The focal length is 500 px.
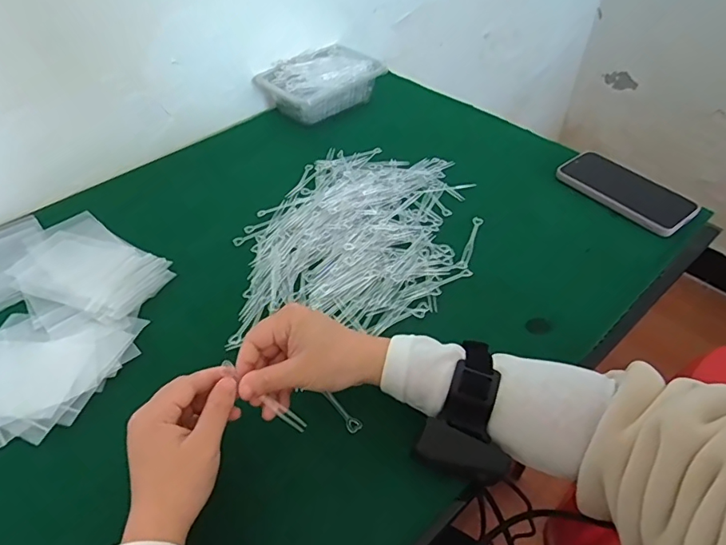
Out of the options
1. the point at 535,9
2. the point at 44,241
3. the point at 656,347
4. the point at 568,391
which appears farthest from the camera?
the point at 656,347

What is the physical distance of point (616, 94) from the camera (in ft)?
4.657

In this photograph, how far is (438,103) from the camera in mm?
768

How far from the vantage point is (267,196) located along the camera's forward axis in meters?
0.642

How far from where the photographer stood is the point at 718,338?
1291 mm

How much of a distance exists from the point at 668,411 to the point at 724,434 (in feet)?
0.125

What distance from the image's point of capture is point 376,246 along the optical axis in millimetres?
565

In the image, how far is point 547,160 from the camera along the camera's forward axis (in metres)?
0.673

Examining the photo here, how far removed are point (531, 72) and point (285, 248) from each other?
3.632ft

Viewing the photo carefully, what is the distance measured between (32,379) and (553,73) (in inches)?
55.60

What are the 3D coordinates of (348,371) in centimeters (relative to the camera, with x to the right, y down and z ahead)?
(-1.1, 7.8, 39.0)

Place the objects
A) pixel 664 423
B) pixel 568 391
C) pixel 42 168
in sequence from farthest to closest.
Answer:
pixel 42 168, pixel 568 391, pixel 664 423

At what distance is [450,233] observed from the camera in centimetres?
58.1

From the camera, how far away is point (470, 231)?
0.586 m

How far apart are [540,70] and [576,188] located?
89.2 cm

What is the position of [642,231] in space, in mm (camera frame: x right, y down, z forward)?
(325, -48, 580)

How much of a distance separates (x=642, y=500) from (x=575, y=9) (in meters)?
1.232

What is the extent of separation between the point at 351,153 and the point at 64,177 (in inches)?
15.29

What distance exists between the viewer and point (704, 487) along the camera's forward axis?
284mm

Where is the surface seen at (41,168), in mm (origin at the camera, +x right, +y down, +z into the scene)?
(-422, -137, 648)

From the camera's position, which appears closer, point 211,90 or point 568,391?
point 568,391

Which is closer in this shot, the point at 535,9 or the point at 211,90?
the point at 211,90

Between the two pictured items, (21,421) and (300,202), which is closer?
(21,421)
